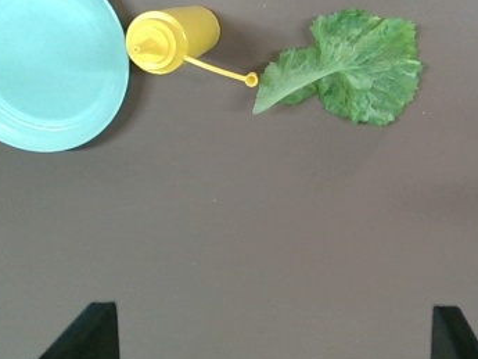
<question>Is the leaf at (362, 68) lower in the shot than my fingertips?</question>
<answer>No.</answer>
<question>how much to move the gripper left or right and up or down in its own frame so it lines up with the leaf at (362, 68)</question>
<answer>Right by 2.4 in and up by 2.8 in.</answer>
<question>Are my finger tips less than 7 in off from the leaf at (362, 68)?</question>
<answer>No.</answer>
